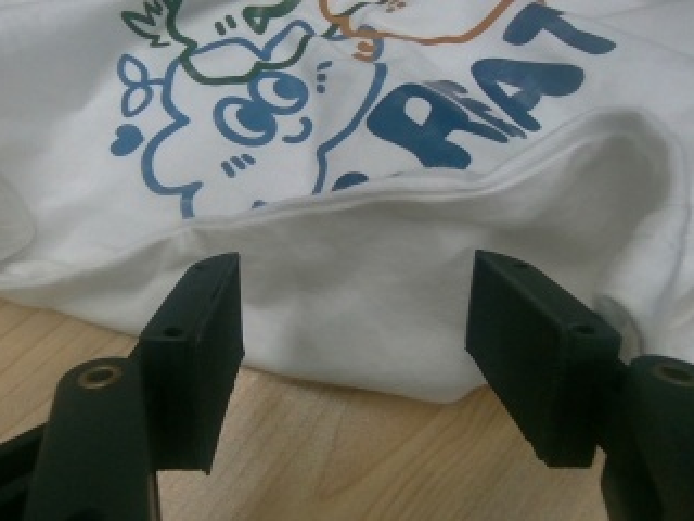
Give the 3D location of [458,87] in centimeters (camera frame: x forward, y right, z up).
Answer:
(18.5, 4.3, 6.7)

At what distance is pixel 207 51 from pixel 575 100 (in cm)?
14.8

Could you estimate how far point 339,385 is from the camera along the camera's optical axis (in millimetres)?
136

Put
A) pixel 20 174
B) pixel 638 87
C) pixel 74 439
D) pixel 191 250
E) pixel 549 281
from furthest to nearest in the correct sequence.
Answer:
pixel 638 87, pixel 20 174, pixel 191 250, pixel 549 281, pixel 74 439

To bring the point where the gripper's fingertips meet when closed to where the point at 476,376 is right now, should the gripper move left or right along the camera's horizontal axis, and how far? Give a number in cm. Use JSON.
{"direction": "right", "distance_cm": 3.3}

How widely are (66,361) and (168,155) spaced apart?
8.0 centimetres

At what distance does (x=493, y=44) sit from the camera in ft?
0.665

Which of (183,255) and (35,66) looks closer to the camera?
(183,255)

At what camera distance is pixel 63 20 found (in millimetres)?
171

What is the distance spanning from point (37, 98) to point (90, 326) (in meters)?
0.094

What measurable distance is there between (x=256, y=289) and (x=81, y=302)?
0.060 meters

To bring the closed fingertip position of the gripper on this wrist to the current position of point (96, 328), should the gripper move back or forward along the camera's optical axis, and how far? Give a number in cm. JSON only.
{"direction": "forward", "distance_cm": 2.5}

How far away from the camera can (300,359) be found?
12.7cm

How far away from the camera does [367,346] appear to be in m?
0.121

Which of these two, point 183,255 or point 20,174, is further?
point 20,174

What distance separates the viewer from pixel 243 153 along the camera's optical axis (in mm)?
172

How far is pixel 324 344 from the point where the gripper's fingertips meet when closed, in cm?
1.8

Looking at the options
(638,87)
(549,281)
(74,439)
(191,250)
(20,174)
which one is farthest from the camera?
(638,87)

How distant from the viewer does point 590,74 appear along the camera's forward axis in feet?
0.623

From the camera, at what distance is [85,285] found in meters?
0.133

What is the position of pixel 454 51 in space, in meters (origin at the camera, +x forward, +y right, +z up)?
(0.200, 0.044, 0.087)

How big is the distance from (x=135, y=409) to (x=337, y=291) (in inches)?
2.69

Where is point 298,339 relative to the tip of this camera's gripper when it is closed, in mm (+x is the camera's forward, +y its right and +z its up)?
(11, -13, -13)

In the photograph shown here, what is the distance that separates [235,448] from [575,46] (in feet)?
0.650

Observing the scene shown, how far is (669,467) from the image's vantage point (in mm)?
54

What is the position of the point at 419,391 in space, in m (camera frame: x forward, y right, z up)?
(0.131, 0.020, -0.036)

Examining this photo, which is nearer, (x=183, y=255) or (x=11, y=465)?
(x=11, y=465)
